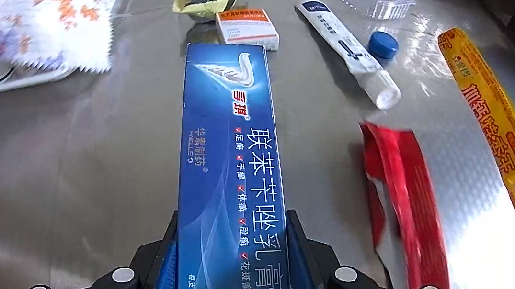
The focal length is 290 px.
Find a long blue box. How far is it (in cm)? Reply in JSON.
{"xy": [230, 166], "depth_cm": 10.9}
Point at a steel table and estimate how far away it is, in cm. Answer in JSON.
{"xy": [70, 166], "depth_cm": 19.4}
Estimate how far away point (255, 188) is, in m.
0.106
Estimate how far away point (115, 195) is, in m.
0.183
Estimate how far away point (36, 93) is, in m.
0.236
